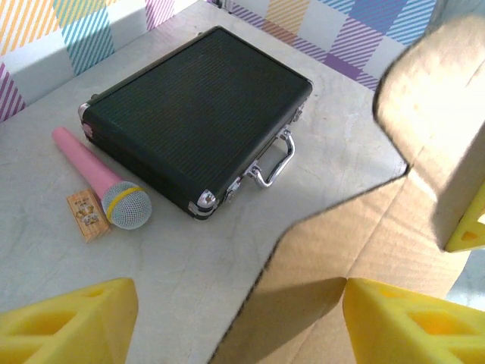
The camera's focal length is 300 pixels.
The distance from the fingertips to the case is 31.6 centimeters.
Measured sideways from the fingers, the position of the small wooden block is 16.5 centimeters left.
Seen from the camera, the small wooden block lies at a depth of 33.8 centimeters.
